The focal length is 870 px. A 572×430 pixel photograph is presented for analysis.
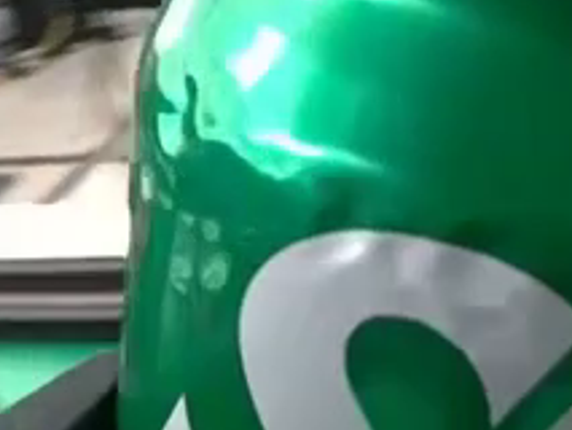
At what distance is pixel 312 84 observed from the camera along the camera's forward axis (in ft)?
0.223

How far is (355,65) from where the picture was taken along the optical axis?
0.066 meters

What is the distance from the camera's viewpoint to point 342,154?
6.7 centimetres

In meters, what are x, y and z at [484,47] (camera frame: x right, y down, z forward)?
(0.015, -0.012, 0.064)

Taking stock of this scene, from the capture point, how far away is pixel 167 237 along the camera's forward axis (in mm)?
79

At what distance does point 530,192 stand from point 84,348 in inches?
18.88

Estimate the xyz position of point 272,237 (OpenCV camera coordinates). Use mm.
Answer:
(-1, 2, 71)

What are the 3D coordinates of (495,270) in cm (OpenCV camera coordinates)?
(1.6, 0.4, 6.4)

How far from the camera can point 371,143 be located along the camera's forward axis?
0.066 metres

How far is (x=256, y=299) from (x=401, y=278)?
13mm

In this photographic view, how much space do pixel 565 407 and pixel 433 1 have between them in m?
0.032

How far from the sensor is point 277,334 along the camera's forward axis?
72 mm

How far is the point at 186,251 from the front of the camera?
3.03 inches

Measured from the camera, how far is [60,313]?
0.531 meters

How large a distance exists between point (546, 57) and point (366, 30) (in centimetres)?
1.3

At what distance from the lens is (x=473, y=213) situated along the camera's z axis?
64 mm

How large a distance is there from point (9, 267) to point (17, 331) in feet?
0.218
